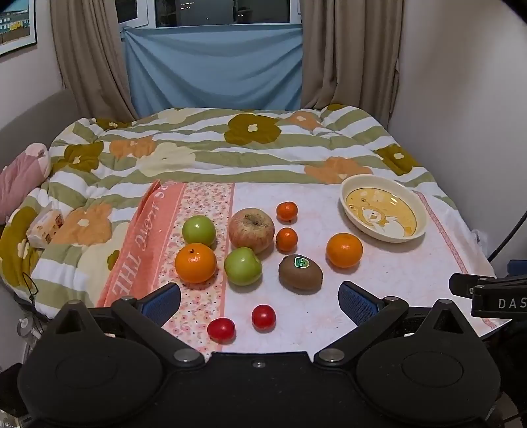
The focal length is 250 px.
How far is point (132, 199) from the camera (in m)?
0.815
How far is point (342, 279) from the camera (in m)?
0.362
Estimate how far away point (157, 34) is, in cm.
107.7
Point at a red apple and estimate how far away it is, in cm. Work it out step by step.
Pixel: (251, 227)
Opposite edges: (229, 222), (273, 236)
Size in the image = √((273 − 229)² + (236 − 222)²) = 46 px
Real size ≈ 6.9 cm
Depth = focal length × real size / size in the image = 250 × 6.9 / 46 = 37.5 cm
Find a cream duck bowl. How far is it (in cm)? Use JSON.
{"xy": [379, 205], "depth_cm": 47.7}
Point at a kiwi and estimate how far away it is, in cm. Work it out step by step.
Pixel: (299, 272)
Opposite edges: (278, 267), (322, 276)
Size in the image = √((322 − 278)² + (276 − 267)²) = 45 px
Real size ≈ 6.4 cm
Depth = focal length × real size / size in the image = 250 × 6.4 / 45 = 35.6 cm
